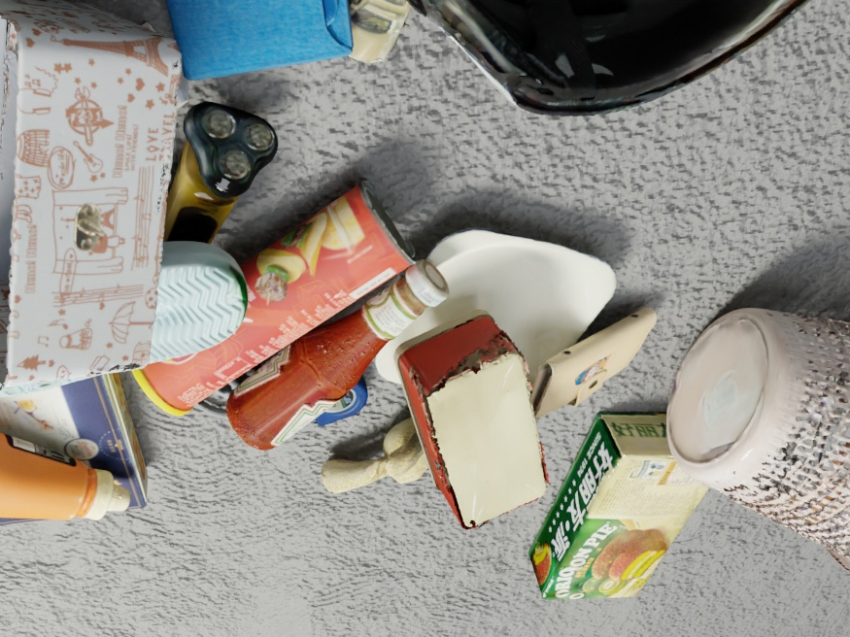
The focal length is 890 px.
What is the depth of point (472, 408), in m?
0.660
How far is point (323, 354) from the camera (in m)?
0.653
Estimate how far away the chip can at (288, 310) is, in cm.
64.6
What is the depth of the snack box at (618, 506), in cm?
90.9
